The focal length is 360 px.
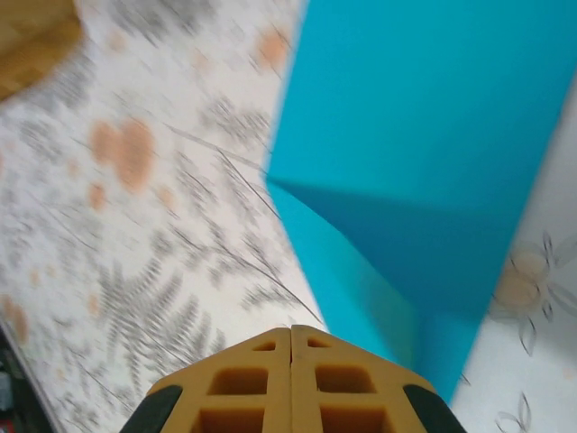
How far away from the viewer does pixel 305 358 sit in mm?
74

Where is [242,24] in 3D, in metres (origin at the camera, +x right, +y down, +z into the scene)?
(-0.022, -0.090, 0.166)

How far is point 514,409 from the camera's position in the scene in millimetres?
107

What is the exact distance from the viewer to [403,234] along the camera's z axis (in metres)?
0.125

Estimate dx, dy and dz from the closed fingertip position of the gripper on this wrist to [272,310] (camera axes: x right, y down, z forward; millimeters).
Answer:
(-8, 9, 68)

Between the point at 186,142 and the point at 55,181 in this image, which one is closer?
the point at 186,142

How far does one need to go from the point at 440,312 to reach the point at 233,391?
0.076m

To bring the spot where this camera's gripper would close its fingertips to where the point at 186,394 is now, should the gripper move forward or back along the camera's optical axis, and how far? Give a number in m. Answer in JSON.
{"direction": "back", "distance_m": 0.032}

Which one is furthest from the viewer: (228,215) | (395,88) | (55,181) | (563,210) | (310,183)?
(55,181)

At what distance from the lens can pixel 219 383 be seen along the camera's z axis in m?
0.070

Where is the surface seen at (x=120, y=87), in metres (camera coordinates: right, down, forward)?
(-0.111, -0.085, 0.233)

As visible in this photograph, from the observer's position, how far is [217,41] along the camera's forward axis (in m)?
0.177

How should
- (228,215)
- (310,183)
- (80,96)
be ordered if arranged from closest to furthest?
(310,183) → (228,215) → (80,96)

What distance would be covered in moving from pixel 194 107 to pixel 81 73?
0.454 feet

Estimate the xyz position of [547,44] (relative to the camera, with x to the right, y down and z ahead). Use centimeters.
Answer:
(7.3, -4.8, 9.9)

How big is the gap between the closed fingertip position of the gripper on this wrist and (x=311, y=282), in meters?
0.056

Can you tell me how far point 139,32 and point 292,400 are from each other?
233 millimetres

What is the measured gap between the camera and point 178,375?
68mm

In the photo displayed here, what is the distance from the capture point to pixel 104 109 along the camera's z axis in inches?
9.67

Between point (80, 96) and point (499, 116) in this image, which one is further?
point (80, 96)

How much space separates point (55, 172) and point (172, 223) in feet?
0.547

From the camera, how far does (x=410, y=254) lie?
0.123 metres

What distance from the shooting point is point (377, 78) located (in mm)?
129

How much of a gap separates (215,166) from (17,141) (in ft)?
0.955

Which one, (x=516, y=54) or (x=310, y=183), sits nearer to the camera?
(x=516, y=54)

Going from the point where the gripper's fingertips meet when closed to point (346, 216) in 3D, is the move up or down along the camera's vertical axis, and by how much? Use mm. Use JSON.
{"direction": "up", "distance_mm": 34}

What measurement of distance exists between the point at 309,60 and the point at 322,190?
0.054 m
